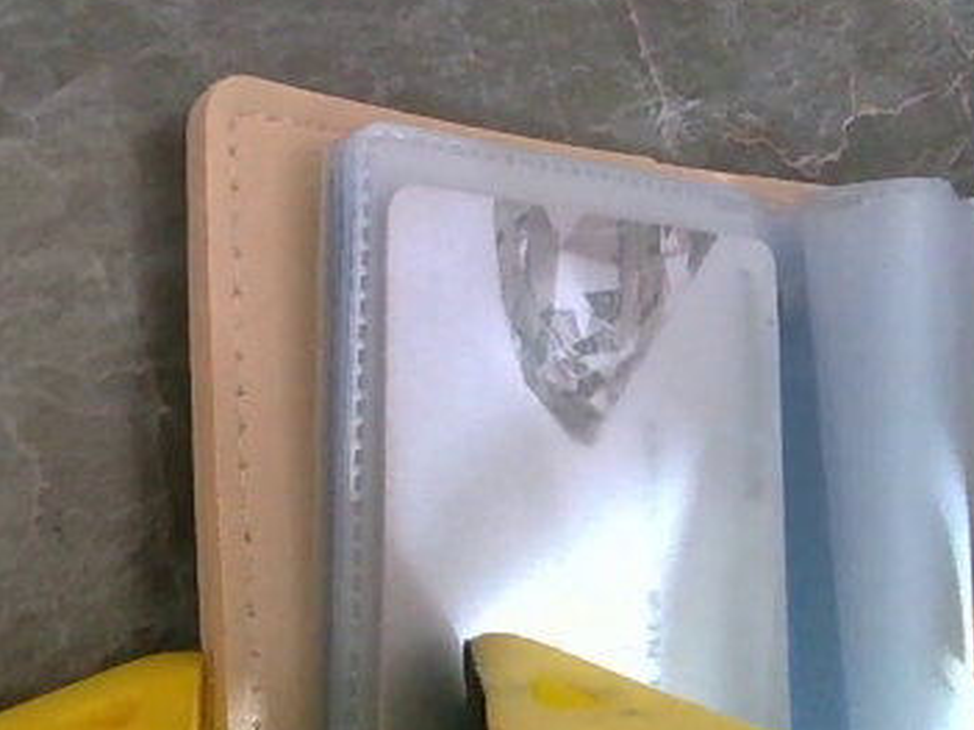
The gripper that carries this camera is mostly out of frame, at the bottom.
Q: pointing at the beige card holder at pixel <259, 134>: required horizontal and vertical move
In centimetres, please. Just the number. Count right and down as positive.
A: (-0.9, -4.2)
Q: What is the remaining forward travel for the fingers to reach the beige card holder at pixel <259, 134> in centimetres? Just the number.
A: 2.6
